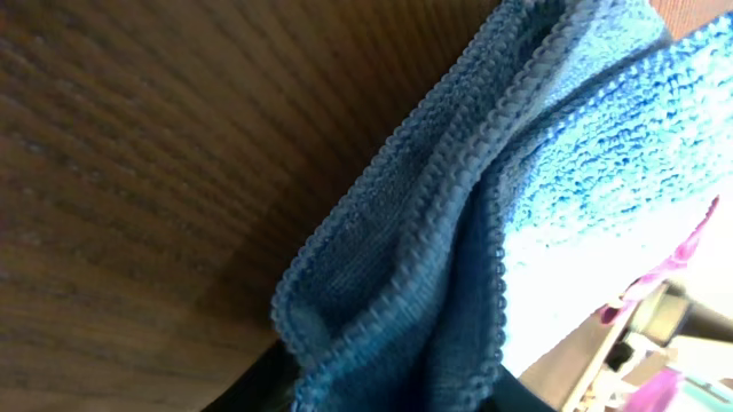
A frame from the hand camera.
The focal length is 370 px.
What depth would a depth sensor at the camera report for the spot at pixel [412, 152]? Use cm. Tell me briefly. Answer: Estimated at 8.3 centimeters.
Which is closest to the camera between the spot at pixel [407, 53] and the spot at pixel [582, 238]? Answer in a sentence. Answer: The spot at pixel [407, 53] is the nearer one.
how far between the spot at pixel [685, 393] and the spot at pixel [412, 152]
Use cm. Answer in a sentence. Answer: I'd say 143.1 centimeters.
How much distance separates the camera from the spot at pixel [636, 25]? Use cm. Tell me briefly. Answer: About 7.7 centimeters from the camera.
What's the length of the vector from the spot at pixel [526, 129] to the spot at pixel [636, 25]? Use cm. Tell me briefly. Answer: Looks like 3.2 centimeters.
